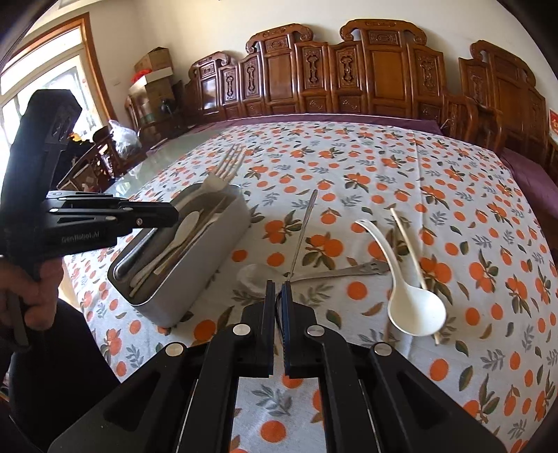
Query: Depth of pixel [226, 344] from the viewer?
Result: The depth is 0.069 m.
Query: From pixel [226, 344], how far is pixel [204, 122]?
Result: Just about 2.075 m.
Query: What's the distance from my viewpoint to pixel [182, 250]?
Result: Close to 0.289 m.
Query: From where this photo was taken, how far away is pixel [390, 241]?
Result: Its depth is about 0.238 m.
